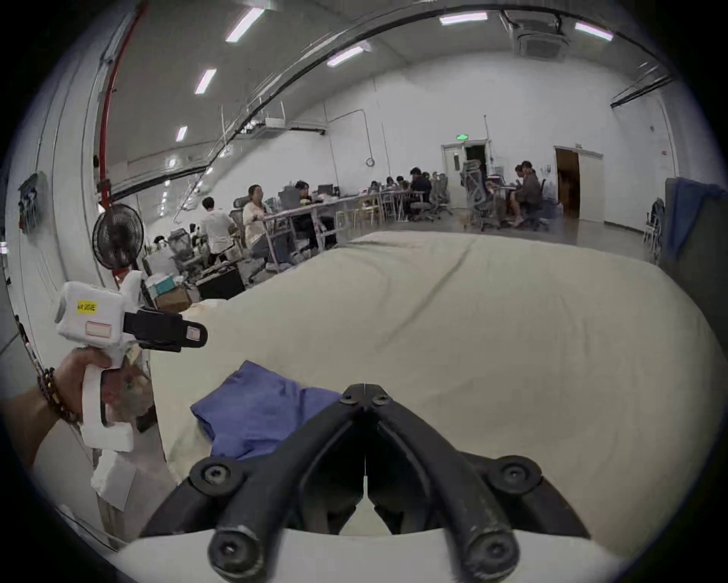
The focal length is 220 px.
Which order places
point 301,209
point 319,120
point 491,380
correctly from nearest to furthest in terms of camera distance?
point 491,380 → point 301,209 → point 319,120

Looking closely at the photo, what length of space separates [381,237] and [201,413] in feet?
3.890

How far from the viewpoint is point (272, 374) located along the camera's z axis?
35.5 cm

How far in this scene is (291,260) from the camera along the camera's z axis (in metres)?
2.771

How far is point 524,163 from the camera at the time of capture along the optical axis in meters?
2.803

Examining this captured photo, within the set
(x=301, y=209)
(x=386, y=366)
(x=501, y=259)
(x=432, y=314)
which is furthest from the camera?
(x=301, y=209)

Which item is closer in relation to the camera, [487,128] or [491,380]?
[491,380]

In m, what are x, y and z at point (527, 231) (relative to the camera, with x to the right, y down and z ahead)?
(2.933, -1.076, 3.025)

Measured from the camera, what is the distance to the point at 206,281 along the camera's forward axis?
1.457 m

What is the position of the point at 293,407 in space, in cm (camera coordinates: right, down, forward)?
(-10.5, 17.2, 28.0)

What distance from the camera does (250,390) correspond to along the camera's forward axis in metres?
0.314

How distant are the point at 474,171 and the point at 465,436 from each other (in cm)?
380.3

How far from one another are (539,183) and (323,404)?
14.979 feet

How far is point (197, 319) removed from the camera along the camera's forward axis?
678mm

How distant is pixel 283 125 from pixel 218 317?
6.804 meters

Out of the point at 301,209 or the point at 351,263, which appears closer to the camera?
the point at 351,263

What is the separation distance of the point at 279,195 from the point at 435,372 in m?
2.193

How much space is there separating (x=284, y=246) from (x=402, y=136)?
247.51 inches

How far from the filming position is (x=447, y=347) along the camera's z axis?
15.03 inches

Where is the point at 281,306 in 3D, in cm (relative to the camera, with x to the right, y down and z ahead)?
(-26.4, 4.6, 66.1)

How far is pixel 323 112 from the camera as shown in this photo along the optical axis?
695.9 centimetres

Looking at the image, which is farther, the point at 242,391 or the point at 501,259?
the point at 501,259

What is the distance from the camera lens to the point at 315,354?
0.428 m
